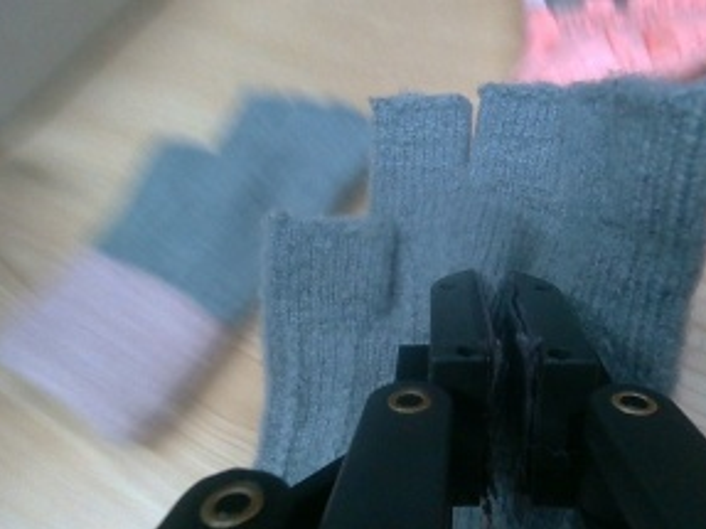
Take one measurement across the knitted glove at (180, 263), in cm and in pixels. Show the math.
True size ~ 14.9 cm
Opposite edges: (60, 399), (320, 107)
Size in pixels = sqrt((320 - 60)**2 + (399 - 107)**2) = 391 px
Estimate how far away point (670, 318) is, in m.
0.098
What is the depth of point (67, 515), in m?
0.177
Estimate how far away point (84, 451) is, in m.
0.187
